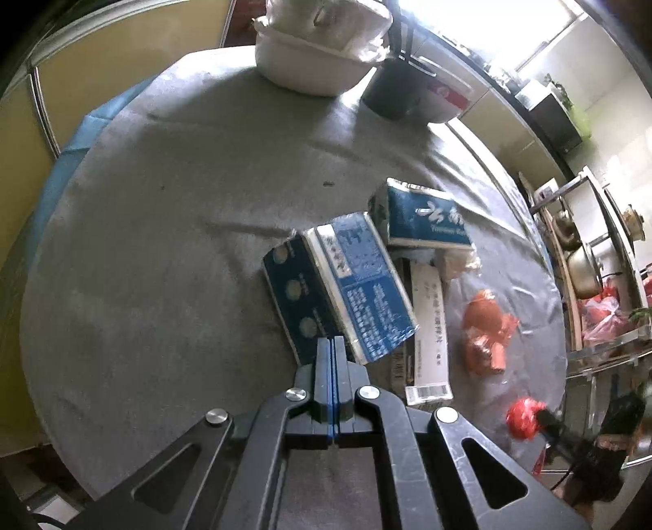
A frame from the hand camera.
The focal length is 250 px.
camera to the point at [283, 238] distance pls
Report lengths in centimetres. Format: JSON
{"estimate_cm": 17.9}
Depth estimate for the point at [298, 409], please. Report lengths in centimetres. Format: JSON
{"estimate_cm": 7.4}
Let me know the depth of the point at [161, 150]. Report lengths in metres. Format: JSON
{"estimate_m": 0.161}
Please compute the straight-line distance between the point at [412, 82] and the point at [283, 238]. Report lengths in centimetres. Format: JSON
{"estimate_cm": 30.5}
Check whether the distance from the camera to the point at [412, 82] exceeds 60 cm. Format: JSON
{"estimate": false}
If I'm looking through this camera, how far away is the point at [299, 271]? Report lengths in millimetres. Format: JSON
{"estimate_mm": 141}
